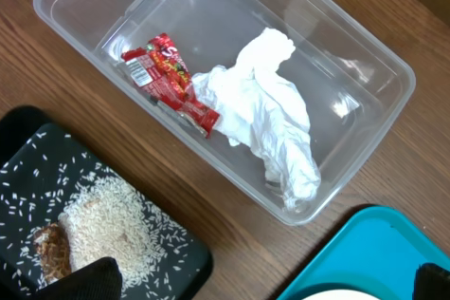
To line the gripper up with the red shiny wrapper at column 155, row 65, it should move 13 cm to the left and 2 cm up.
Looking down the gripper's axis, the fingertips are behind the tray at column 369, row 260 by 21 cm.
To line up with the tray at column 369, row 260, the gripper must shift right.
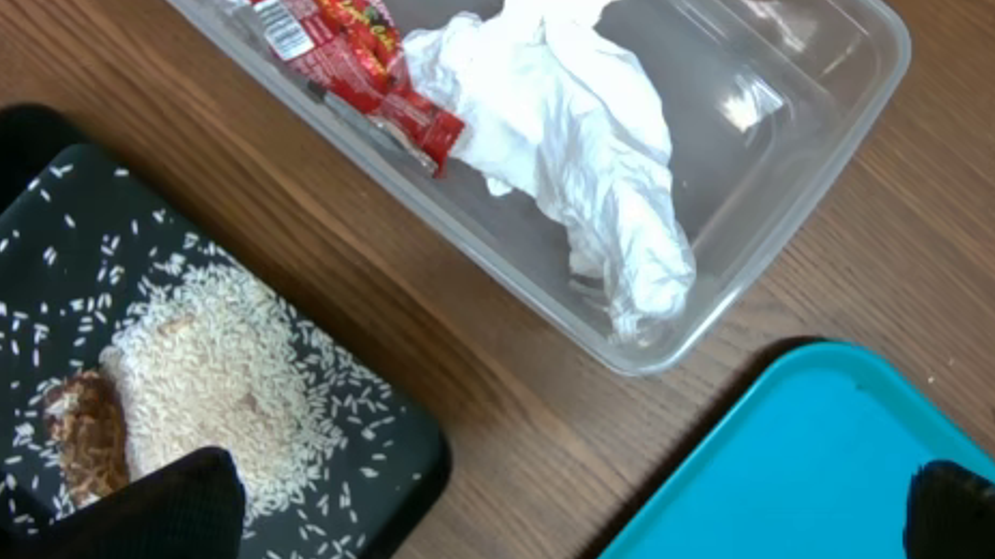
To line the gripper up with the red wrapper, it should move 13 cm to the left and 2 cm up.
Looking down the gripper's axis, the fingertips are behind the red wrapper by 30 cm.
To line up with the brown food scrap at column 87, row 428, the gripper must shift left.
